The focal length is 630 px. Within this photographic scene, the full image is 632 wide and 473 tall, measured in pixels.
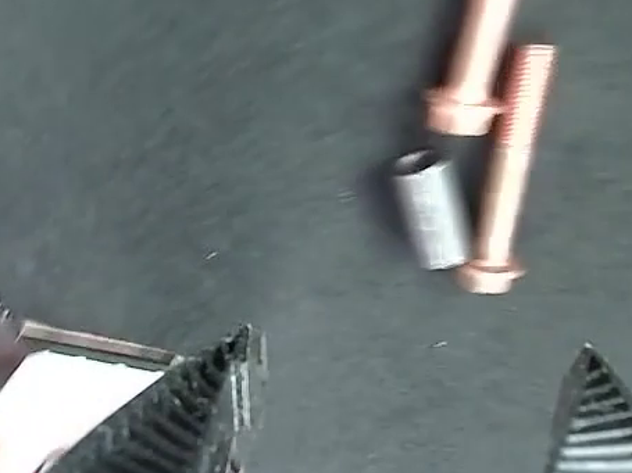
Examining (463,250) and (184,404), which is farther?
(463,250)

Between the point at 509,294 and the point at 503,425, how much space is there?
6.1 cm

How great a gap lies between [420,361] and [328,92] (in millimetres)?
109

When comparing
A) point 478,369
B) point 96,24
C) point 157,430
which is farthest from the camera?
point 478,369

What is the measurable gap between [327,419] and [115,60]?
0.519 feet

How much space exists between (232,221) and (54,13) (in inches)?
3.27

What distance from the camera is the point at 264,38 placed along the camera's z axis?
0.187m

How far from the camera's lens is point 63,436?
247 mm

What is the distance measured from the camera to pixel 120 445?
0.306ft

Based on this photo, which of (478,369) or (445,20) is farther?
(478,369)

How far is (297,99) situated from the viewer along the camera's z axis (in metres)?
0.195

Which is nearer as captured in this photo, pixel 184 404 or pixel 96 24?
pixel 184 404

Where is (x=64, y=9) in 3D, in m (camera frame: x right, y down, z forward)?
(-0.073, -0.066, 0.182)

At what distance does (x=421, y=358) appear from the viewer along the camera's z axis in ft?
0.790

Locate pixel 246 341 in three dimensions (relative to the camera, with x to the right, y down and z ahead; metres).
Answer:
(-0.014, 0.021, 0.125)

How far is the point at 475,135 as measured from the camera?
0.200m

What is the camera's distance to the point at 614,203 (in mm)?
212

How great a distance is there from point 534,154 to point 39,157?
15.9 cm

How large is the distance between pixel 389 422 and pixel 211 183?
12.3 cm

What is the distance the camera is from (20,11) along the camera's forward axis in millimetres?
182

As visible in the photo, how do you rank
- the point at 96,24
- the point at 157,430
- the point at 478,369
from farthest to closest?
the point at 478,369 → the point at 96,24 → the point at 157,430

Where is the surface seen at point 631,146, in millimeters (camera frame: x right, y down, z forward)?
(98, -28, 203)

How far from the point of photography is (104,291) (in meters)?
0.229
